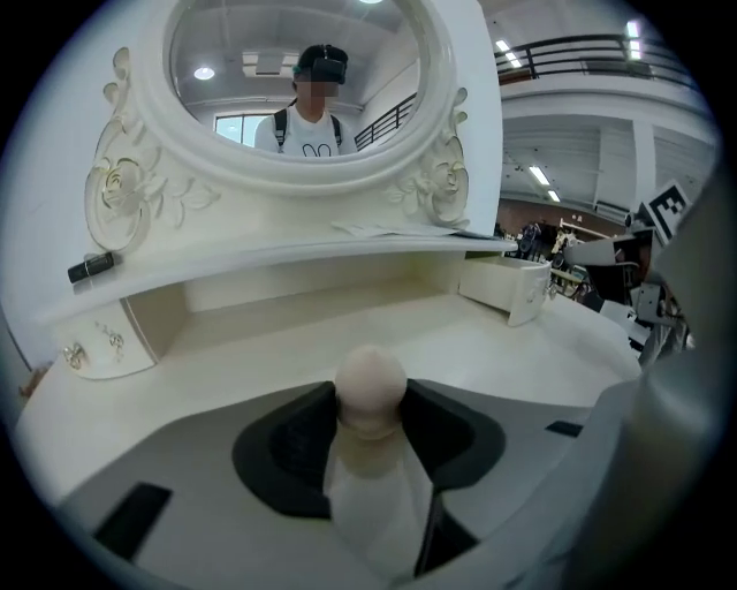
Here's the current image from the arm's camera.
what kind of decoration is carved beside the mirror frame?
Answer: raised flowers, leaves and scrolls
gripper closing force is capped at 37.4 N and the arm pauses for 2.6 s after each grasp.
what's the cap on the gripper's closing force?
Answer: 37.4 N
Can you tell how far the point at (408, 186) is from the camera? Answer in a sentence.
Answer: The range from the camera to the point at (408, 186) is 261 mm.
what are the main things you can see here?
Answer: a white vanity with a mirror, drawers, a gripper, some papers, a small black object, a railing
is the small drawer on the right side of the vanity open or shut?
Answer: it's pulled open.
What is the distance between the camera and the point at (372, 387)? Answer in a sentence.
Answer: The range from the camera to the point at (372, 387) is 84 mm.
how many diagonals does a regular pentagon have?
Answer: a regular pentagon has five diagonals.
